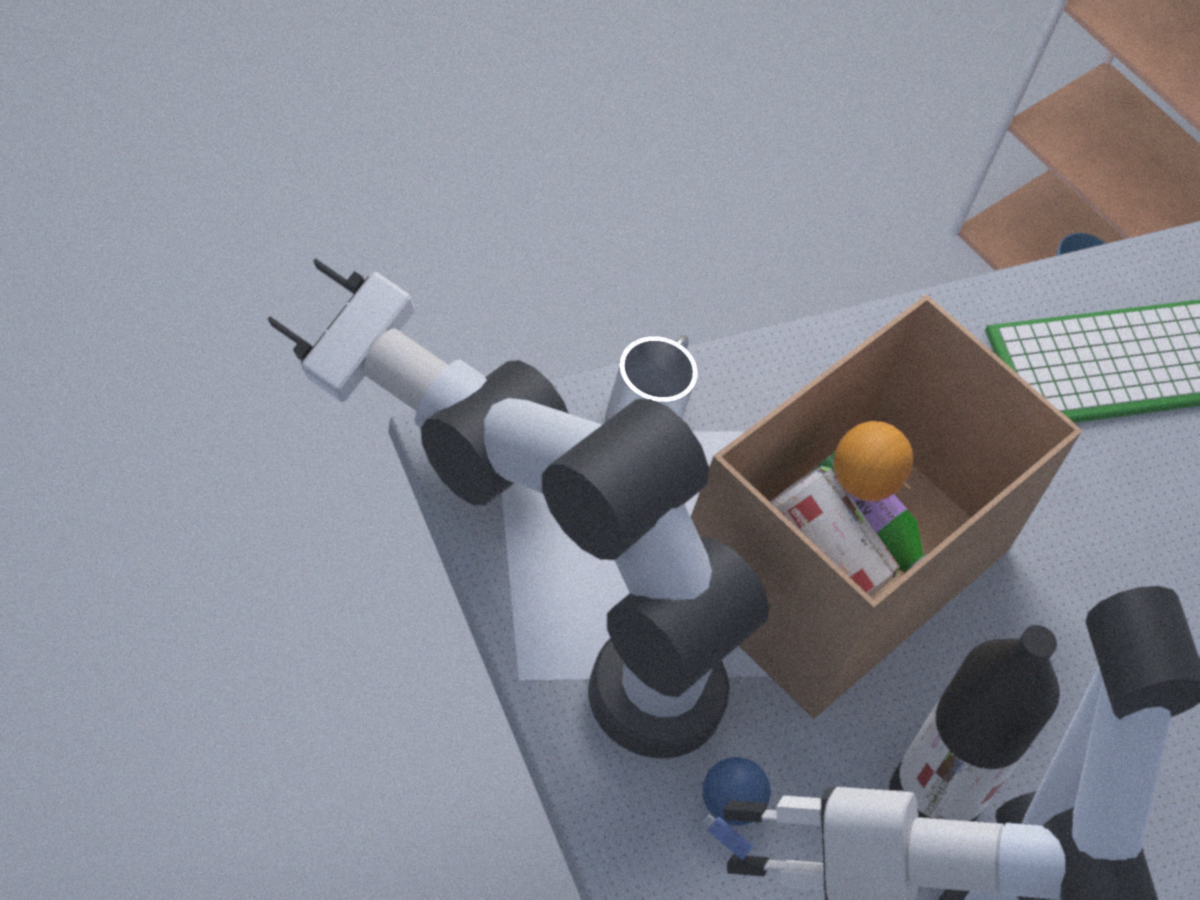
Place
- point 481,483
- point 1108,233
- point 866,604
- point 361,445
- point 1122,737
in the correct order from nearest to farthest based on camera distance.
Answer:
1. point 1122,737
2. point 866,604
3. point 481,483
4. point 361,445
5. point 1108,233

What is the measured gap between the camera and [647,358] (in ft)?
7.555

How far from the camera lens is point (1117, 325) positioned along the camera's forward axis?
8.159 feet

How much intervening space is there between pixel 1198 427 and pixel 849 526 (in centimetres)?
52.9

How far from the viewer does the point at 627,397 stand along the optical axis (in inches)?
88.75

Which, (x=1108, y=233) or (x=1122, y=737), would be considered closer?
(x=1122, y=737)

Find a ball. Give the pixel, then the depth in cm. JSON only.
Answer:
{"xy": [734, 786], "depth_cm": 205.9}

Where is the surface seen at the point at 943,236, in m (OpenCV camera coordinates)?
(0.534, -0.332, 3.551)

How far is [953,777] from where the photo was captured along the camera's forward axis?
202.8cm

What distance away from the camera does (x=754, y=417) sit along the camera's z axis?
2.361 m

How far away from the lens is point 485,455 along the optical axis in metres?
2.129

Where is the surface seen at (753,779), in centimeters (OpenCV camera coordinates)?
(13.9, 29.8, 206.4)

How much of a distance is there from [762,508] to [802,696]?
226 mm

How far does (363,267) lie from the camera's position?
10.942ft

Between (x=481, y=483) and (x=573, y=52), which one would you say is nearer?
(x=481, y=483)

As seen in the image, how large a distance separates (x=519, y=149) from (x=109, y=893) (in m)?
1.331

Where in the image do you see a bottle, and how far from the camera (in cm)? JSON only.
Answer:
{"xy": [981, 726], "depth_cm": 195.0}

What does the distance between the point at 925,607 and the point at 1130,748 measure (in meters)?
0.573

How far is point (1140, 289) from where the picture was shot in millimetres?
2543
